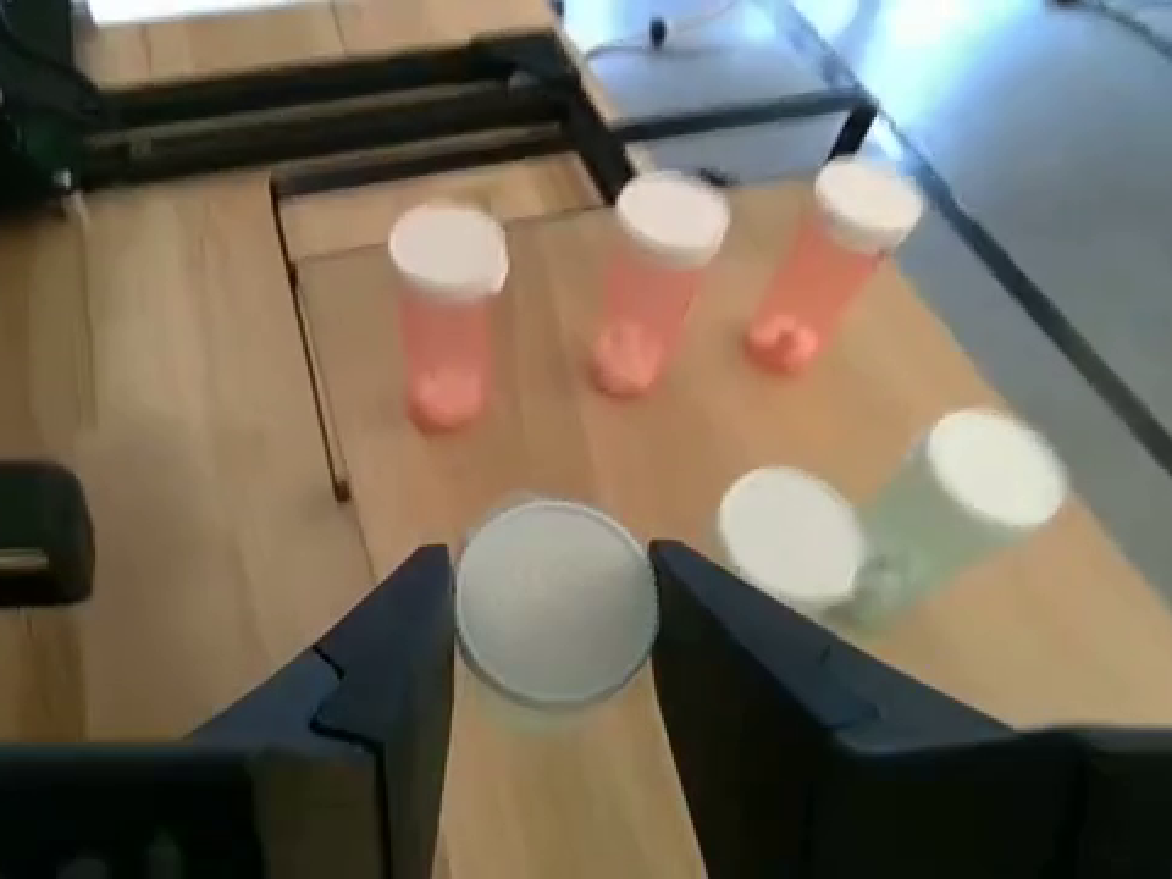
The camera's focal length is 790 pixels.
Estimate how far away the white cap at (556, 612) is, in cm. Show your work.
True size ≈ 2.6 cm
Edge pixels: (556, 499), (556, 706)
Size in pixels = 706 − 499 = 207 px
Depth = focal length × true size / size in pixels = 790 × 2.6 / 207 = 9.9 cm
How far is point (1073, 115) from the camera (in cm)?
200.3
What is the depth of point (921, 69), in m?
2.081
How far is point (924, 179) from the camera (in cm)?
183.9
